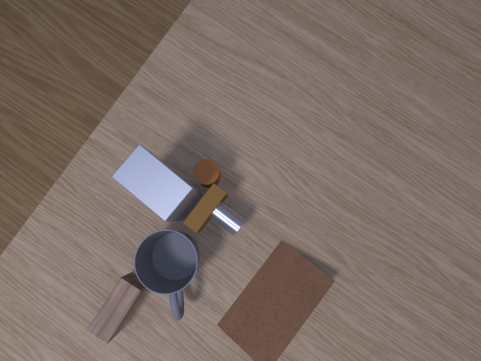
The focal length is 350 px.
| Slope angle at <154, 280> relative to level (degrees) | 86 |
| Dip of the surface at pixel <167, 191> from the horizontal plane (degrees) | 0 |
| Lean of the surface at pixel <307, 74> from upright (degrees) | 90 |
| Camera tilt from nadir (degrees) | 6 |
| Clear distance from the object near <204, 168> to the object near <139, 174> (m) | 0.009 |
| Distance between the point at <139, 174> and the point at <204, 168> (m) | 0.092 |
